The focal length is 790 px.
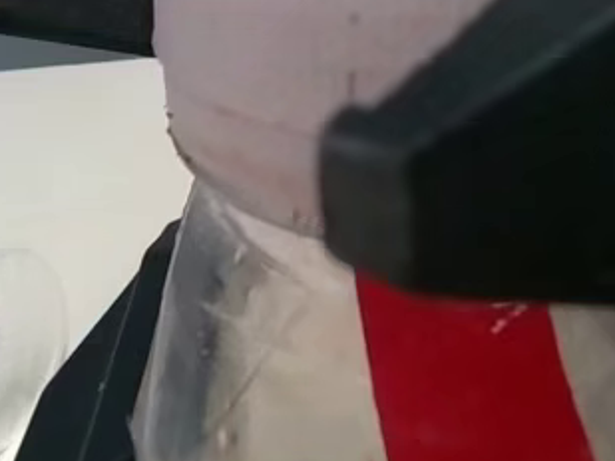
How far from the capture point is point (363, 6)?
0.062 m

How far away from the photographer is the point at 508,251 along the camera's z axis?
0.185 feet

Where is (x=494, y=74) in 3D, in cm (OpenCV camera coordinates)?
(1.3, -1.1, 5.5)

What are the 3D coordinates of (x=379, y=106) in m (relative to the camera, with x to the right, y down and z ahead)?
(0.006, -0.010, 0.062)

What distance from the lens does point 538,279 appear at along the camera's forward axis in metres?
0.056

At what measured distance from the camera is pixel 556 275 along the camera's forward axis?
5.6cm

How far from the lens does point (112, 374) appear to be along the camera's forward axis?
2.67 inches

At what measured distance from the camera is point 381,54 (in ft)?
0.208

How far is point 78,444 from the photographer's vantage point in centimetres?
6.4

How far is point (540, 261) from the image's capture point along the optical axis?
0.182 ft

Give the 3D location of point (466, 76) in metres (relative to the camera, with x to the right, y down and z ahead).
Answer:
(0.012, -0.011, 0.057)

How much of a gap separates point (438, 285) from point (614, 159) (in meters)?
0.016

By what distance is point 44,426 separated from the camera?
6.6 cm
